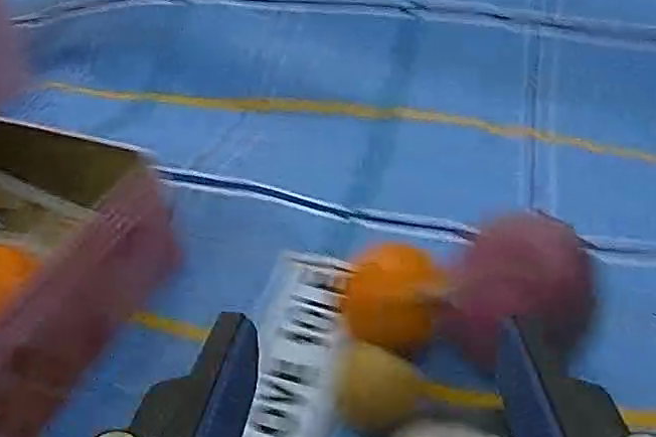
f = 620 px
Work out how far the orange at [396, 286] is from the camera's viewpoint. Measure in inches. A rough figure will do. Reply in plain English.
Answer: That's 7 inches.
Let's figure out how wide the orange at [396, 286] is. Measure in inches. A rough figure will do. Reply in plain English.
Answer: Somewhere near 1 inch.
